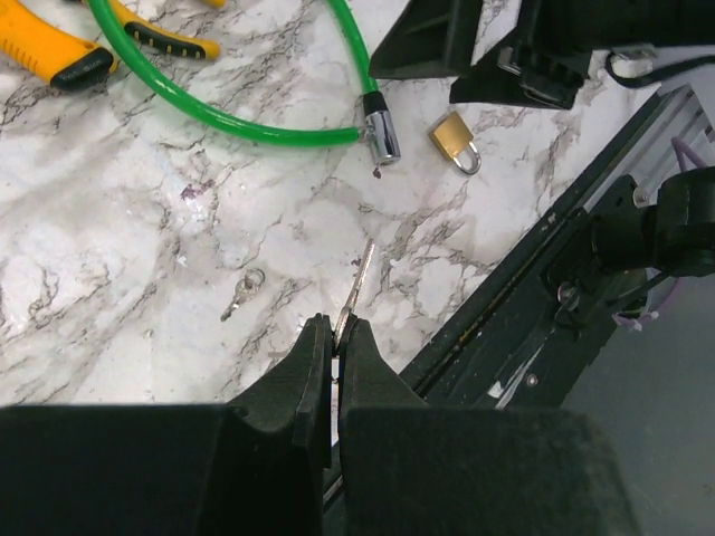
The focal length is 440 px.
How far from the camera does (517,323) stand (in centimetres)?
42.6

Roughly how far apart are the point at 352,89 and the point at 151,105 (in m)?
0.158

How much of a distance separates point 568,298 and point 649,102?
1.066 feet

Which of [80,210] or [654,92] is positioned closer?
[80,210]

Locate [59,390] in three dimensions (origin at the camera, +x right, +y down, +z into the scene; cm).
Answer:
(-18.0, 7.0, 25.8)

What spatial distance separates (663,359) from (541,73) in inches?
17.42

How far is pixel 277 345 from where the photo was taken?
0.319 metres

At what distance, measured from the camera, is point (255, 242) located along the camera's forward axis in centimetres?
31.9

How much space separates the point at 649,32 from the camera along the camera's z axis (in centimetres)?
19.4

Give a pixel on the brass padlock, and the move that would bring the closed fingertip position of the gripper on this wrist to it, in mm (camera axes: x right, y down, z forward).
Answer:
[454,139], offset (91, -141, 248)

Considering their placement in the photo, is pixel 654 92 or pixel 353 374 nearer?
pixel 353 374

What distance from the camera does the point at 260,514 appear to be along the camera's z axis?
0.176ft

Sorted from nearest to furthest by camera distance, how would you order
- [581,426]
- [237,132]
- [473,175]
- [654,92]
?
[581,426] → [237,132] → [473,175] → [654,92]

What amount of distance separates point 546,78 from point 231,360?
0.860ft

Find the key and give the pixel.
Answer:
(359,277)

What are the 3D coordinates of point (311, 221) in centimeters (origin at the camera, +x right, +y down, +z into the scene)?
(-3.9, -4.0, 34.0)

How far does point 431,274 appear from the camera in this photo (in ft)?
1.264

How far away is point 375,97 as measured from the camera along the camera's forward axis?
1.176 feet

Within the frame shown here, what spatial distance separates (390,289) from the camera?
366 millimetres
